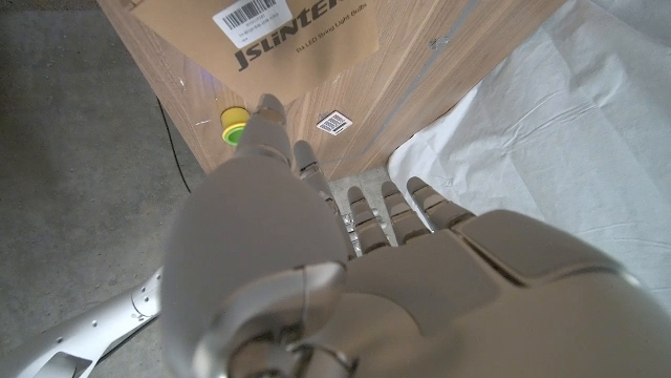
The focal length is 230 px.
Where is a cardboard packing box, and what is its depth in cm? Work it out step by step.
Location: (304, 47)
Endpoints: (178, 50), (375, 50)
Apparent size = 375 - 178 = 197 px
Real size ≈ 18.0 cm
Depth = focal length × real size / apparent size = 230 × 18.0 / 197 = 21.0 cm
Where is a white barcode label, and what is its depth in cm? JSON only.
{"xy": [252, 16], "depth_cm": 16.5}
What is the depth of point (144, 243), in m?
0.741
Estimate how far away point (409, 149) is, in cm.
89.8
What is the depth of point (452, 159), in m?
0.786
